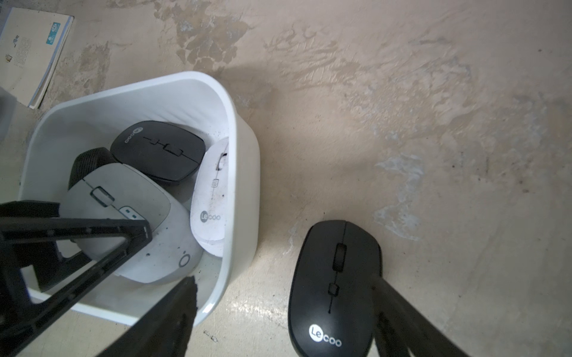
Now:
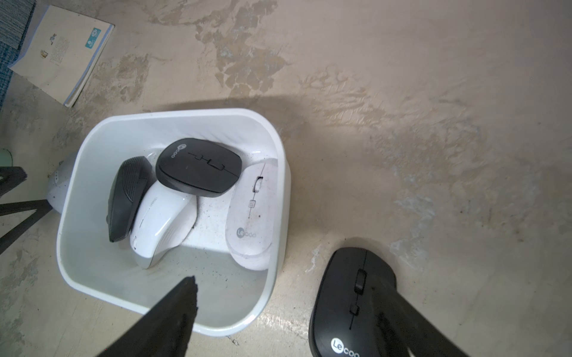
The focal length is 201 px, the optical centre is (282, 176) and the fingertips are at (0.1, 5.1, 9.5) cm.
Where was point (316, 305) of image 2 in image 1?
[292, 290]
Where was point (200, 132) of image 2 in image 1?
[158, 112]
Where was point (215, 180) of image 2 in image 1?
[172, 167]
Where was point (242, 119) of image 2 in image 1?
[195, 86]
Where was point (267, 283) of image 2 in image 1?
[223, 266]
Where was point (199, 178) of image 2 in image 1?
[155, 165]
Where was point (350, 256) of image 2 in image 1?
[328, 231]
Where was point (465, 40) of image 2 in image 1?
out of view
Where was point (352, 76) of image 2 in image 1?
[321, 30]
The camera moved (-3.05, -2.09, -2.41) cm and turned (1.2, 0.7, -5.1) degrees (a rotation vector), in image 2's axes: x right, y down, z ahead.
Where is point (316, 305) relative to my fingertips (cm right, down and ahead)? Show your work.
Match in image 1: (292, 290)
Lens distortion: small
Without the rotation = (292, 290) rotated by (-1.2, -0.7, 5.1) degrees = (279, 296)
Disparity in x = 279 - 316 = -37 px
Pixels from centre = 279 - 282 = -3 px
Depth = (focal length * move right - pixels from centre * move ahead) / disparity = (201 * (-3.05) - (-3) * (-2.41)) / (-37) = (-613.05 - 7.23) / (-37) = -620.28 / (-37) = 16.8 cm
Right of the camera ~ 2.8 cm
Down from the camera ~ 10.1 cm
From the fingertips = (right, down, depth) - fingertips = (2.8, 10.1, 16.8) - (0.1, 5.1, 9.5) = (2.7, 5.0, 7.3) cm
Is that point where the fingertips would close? no
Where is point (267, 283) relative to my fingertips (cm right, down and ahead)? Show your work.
Match in image 1: (223, 266)
Lens distortion: small
Without the rotation = (223, 266) rotated by (-1.2, -0.7, 5.1) degrees = (212, 266)
Disparity in x = 212 - 267 = -55 px
Pixels from centre = 212 - 282 = -70 px
Depth = (focal length * move right - pixels from centre * move ahead) / disparity = (201 * (-3.05) - (-70) * (-2.41)) / (-55) = (-613.05 - 168.7) / (-55) = -781.75 / (-55) = 14.2 cm
Right of the camera ~ -1.0 cm
Down from the camera ~ 7.0 cm
From the fingertips = (right, down, depth) - fingertips = (-1.0, 7.0, 14.2) - (0.1, 5.1, 9.5) = (-1.1, 1.9, 4.7) cm
Is that point where the fingertips would close? no
